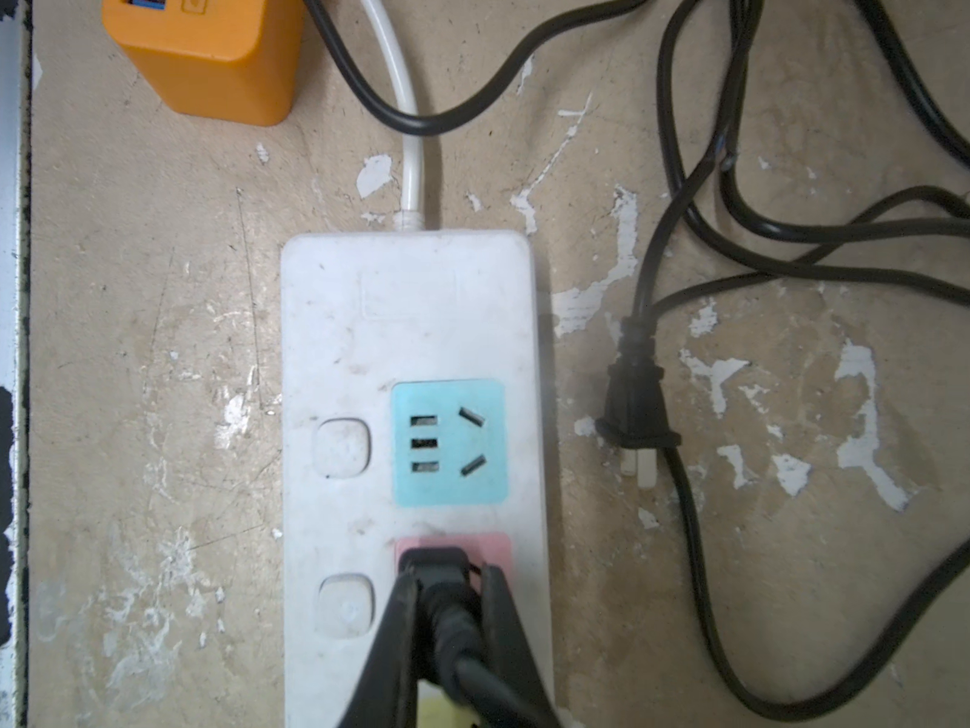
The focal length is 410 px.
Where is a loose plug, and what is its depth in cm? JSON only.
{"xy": [636, 410], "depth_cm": 13.0}
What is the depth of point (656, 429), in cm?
12.8
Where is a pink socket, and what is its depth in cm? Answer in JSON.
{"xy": [499, 548], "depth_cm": 11.5}
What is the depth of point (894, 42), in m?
0.166
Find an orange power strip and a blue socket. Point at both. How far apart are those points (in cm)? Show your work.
Orange power strip: pixel (211, 62), depth ≈ 12.7 cm
Blue socket: pixel (447, 441), depth ≈ 11.7 cm
Difference in the image plane ≈ 13.1 cm
Depth difference = 12.7 − 11.7 = 1.0 cm
Distance = √(difference in the image plane² + depth difference²) = √(13.1² + 1.0²) = 13.1 cm
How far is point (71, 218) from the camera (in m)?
0.150
